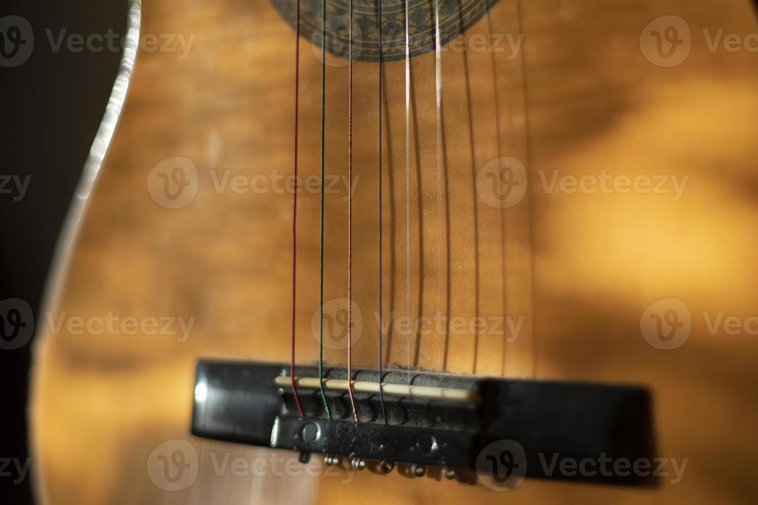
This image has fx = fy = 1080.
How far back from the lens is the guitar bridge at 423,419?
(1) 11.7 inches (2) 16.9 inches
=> 2
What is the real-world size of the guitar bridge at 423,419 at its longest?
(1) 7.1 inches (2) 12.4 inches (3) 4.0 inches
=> 1
